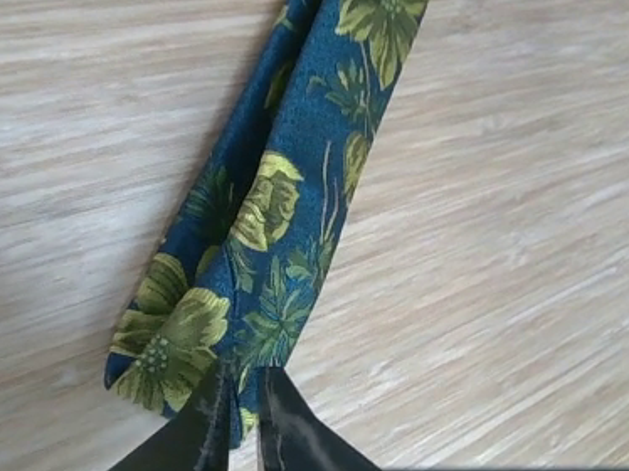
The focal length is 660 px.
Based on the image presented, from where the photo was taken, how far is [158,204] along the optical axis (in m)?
0.17

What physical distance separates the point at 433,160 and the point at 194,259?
9.6cm

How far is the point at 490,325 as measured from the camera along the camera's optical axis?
24.4 cm

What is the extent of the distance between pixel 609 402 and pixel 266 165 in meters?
0.21

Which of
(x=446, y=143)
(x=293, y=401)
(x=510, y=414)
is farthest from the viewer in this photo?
(x=510, y=414)

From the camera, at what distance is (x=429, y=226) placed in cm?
22.4

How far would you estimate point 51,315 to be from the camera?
148 mm

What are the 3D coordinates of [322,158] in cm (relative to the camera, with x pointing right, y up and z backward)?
(0.2, 2.0, -17.4)

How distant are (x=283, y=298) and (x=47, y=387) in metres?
0.06

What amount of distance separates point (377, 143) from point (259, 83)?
47 millimetres

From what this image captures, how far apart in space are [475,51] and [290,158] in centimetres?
10.0

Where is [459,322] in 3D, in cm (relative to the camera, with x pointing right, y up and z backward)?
(5.1, -3.1, -23.4)

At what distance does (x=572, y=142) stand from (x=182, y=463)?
0.755 feet

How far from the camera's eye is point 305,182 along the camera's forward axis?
171 millimetres

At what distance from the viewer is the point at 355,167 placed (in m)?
0.19

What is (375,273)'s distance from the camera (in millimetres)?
210

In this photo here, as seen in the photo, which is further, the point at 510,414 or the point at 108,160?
the point at 510,414

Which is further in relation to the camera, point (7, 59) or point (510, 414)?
point (510, 414)

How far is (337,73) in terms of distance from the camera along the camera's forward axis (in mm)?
179

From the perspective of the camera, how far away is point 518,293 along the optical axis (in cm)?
25.3

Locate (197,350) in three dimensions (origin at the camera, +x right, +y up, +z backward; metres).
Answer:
(-0.027, -0.027, -0.152)

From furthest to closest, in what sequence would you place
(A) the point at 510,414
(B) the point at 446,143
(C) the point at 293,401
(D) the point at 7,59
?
(A) the point at 510,414 > (B) the point at 446,143 > (D) the point at 7,59 > (C) the point at 293,401

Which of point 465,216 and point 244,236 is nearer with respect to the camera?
point 244,236
